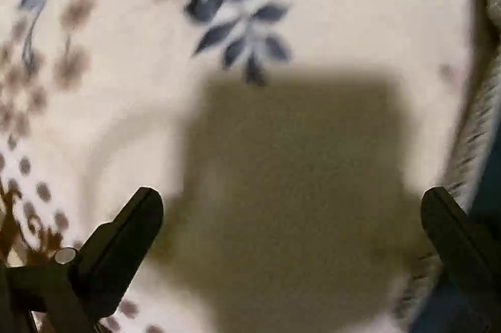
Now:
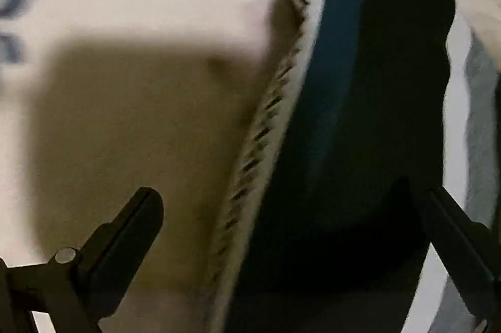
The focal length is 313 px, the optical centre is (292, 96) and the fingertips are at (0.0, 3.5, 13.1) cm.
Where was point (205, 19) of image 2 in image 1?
[432, 35]
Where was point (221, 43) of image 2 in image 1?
[445, 55]
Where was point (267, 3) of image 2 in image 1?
[471, 22]
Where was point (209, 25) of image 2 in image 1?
[436, 39]
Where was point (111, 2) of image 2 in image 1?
[360, 18]
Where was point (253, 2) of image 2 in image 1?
[462, 22]
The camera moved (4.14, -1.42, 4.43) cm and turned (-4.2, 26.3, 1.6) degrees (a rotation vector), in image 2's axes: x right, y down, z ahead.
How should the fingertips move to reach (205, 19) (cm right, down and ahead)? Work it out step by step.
Same point in image 1: (432, 35)
Lens distortion: too large to triangulate
Estimated depth: about 14.5 cm
Right of the camera: about -4.2 cm
Down from the camera: about -3.7 cm
From the fingertips = (right, down, depth) - fingertips = (-4.2, -3.7, 14.5) - (0.0, 3.5, 13.1) = (-4.2, -7.2, 1.4) cm
Is that point where the fingertips would close? no
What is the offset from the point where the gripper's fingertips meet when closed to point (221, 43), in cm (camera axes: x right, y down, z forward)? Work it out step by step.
Same point in image 1: (445, 55)
Lens distortion: too large to triangulate
Estimated depth: about 14.8 cm
Right of the camera: about -3.5 cm
Down from the camera: about -2.6 cm
From the fingertips = (right, down, depth) - fingertips = (-3.5, -2.6, 14.8) - (0.0, 3.5, 13.1) = (-3.5, -6.1, 1.7) cm
Is that point where the fingertips would close? no
